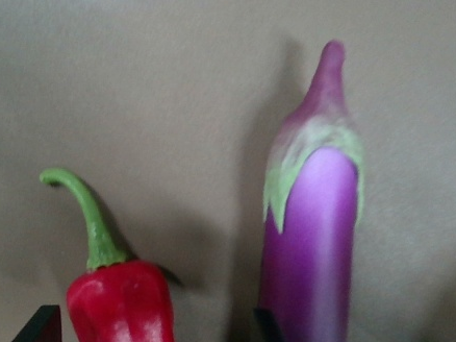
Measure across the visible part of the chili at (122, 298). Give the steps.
Actual size ≈ 4.0 cm
Edges: (67, 310), (167, 289)
Size in the image = √((167 − 67)² + (310 − 289)²) = 102 px
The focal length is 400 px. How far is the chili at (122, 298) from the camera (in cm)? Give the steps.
Depth = focal length × actual size ÷ size in the image = 400 × 4.0 ÷ 102 = 15.7 cm
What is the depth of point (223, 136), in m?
0.17
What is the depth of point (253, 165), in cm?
17.7
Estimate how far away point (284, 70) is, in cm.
17.0
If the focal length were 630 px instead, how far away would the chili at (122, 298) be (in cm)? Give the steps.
Depth = focal length × actual size ÷ size in the image = 630 × 4.0 ÷ 102 = 24.7 cm
